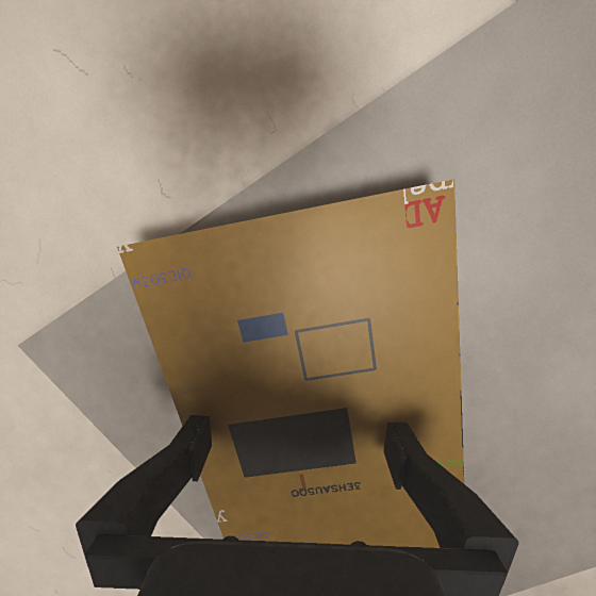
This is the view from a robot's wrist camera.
Operator: Check which of the spot at pixel 328,17 and the spot at pixel 28,244 is farther from the camera. Answer in a sentence.
Robot: Of the spot at pixel 328,17 and the spot at pixel 28,244, the one farther from the camera is the spot at pixel 28,244.
Operator: Could you estimate how far the book located at 313,360 is from the camera? Give it in centimetres. Answer in a sentence.
Robot: The camera is separated from the book located at 313,360 by 12.1 cm.
Operator: How far away from the viewer does the spot at pixel 26,98 sit? Give it in centimetres. Answer in a sentence.
Robot: The scene depth at the spot at pixel 26,98 is 11.7 cm.
Operator: How far does the spot at pixel 485,260 lie from the point of view of this shot? Give it in centimetres. Answer in a sentence.
Robot: The distance between the lens and the spot at pixel 485,260 is 12.8 cm.
Operator: Need depth of the spot at pixel 576,235 from the camera. Give it in centimetres. Answer in a sentence.
Robot: Seen from the camera, the spot at pixel 576,235 lies at a depth of 12.4 cm.
Operator: Find the distance between the spot at pixel 111,21 and the camera. Give it in centimetres. Answer in a sentence.
Robot: The spot at pixel 111,21 has a depth from the camera of 10.9 cm.
